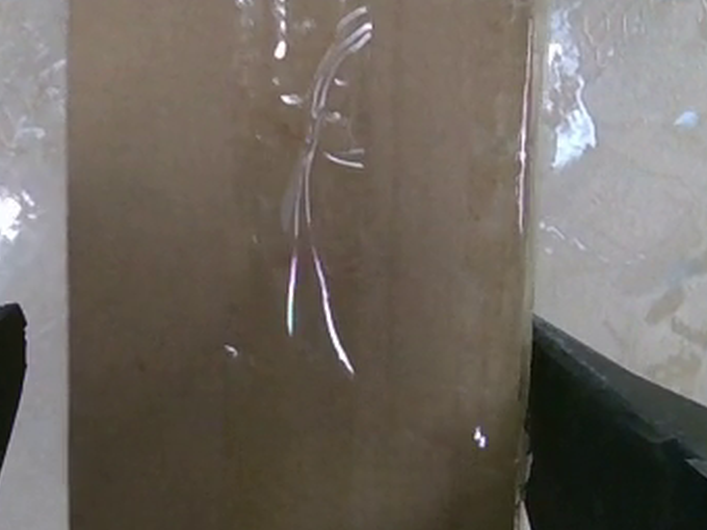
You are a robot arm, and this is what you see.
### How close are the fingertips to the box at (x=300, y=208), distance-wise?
approx. 4.9 cm

